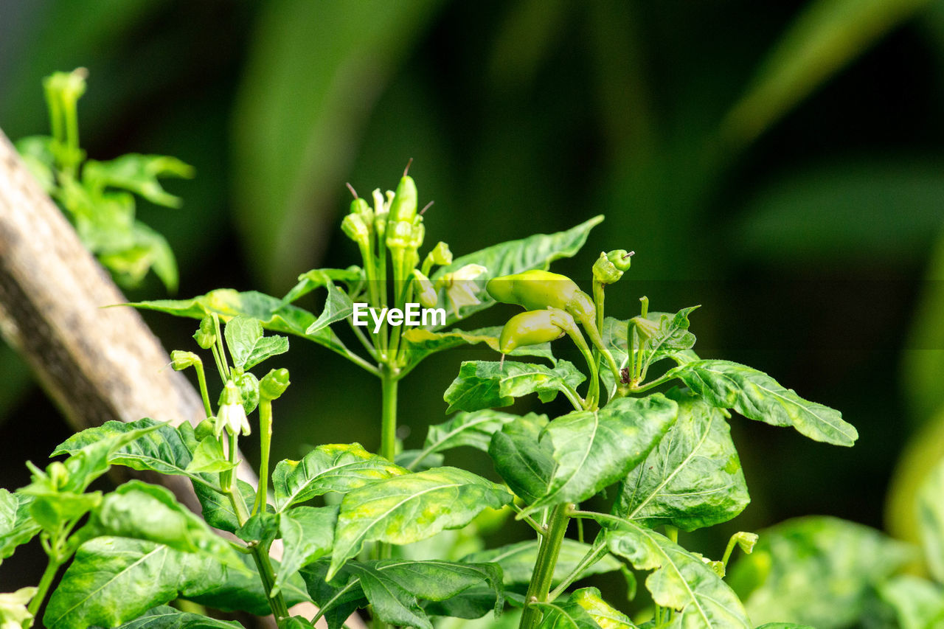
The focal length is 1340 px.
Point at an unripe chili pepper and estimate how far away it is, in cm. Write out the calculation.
Location: (531, 329)
Endpoints: (498, 339), (572, 317)
Size in pixels = sqrt((572 - 498)^2 + (339 - 317)^2) = 77 px
Actual size: about 1.7 cm
Depth = focal length * actual size / size in pixels = 1340 * 1.7 / 77 = 29.6 cm
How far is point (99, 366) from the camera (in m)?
0.46
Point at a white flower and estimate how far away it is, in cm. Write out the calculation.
Location: (231, 412)
Endpoints: (230, 380), (231, 433)
Size in pixels = sqrt((231 - 230)^2 + (433 - 380)^2) = 53 px
Actual size: about 1.2 cm
Depth = focal length * actual size / size in pixels = 1340 * 1.2 / 53 = 30.3 cm
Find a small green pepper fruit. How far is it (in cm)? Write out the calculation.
Location: (543, 293)
Endpoints: (488, 281), (595, 306)
Size in pixels = sqrt((595 - 488)^2 + (306 - 281)^2) = 110 px
Actual size: about 2.5 cm
Depth = focal length * actual size / size in pixels = 1340 * 2.5 / 110 = 30.5 cm
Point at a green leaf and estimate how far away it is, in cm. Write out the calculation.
Location: (251, 309)
Endpoints: (132, 303), (346, 346)
Size in pixels = sqrt((346 - 132)^2 + (346 - 303)^2) = 218 px
Actual size: about 5.9 cm
Depth = focal length * actual size / size in pixels = 1340 * 5.9 / 218 = 36.3 cm
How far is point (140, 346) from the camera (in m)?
0.47
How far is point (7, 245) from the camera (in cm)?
46.3
